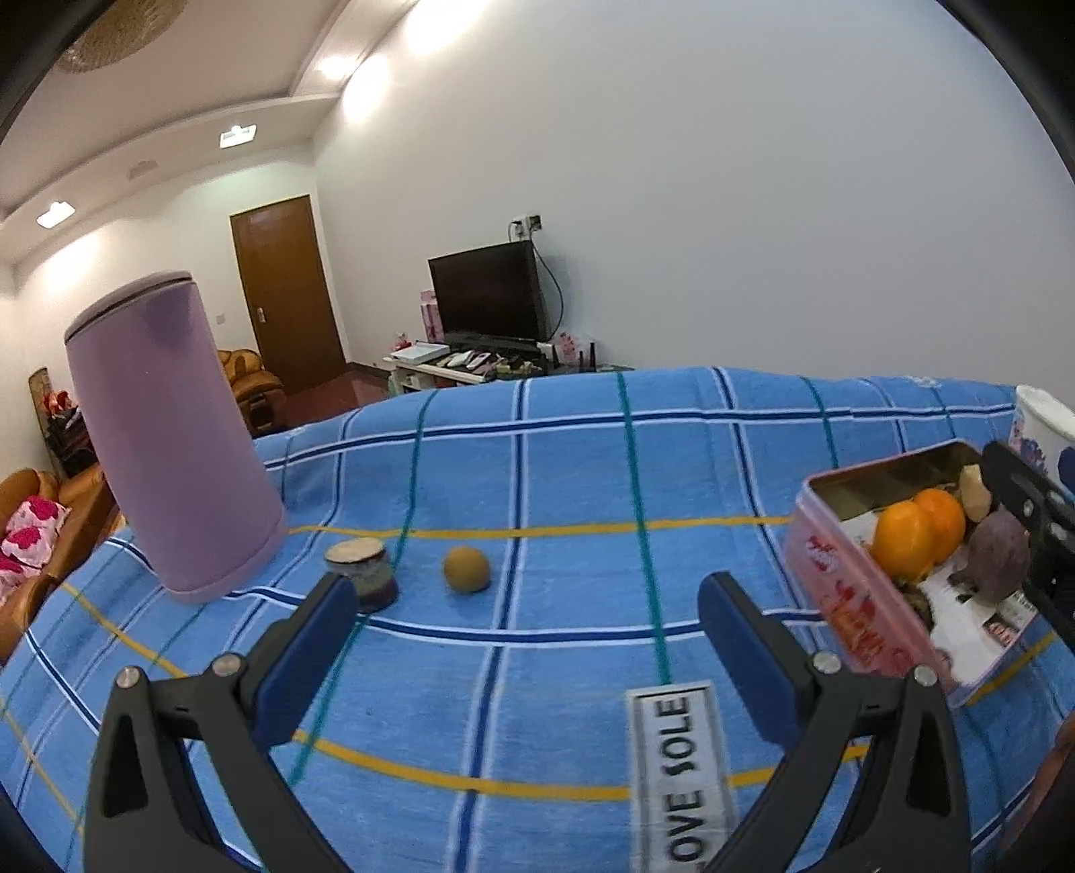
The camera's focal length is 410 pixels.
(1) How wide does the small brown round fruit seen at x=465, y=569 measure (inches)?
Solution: Roughly 1.1 in.
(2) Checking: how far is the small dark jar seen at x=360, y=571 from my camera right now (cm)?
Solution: 20.3 cm from the camera.
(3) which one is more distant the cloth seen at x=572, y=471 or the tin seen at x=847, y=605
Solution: Farther: the cloth
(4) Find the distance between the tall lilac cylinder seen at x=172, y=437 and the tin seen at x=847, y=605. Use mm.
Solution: Close to 398 mm.
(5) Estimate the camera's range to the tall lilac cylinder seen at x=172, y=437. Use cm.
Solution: 19.6 cm.
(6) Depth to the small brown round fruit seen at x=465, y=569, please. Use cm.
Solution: Estimated at 21.9 cm.
